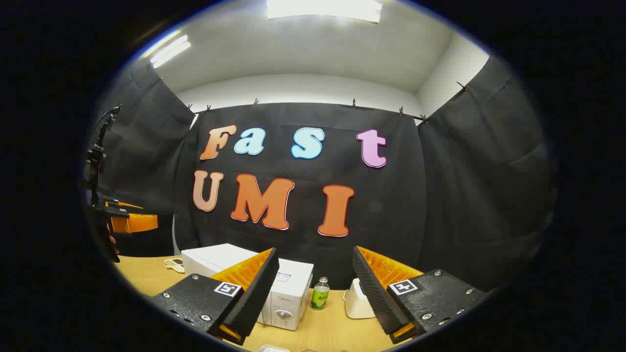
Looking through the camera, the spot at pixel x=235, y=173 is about 856 millimetres away.
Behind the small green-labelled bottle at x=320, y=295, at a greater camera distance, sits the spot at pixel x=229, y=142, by 483 millimetres.
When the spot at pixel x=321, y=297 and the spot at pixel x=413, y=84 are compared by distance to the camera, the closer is the spot at pixel x=321, y=297.
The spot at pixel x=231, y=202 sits 812 millimetres from the camera.
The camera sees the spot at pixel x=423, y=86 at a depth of 1326 millimetres.
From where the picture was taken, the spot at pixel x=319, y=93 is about 1587 millimetres away.
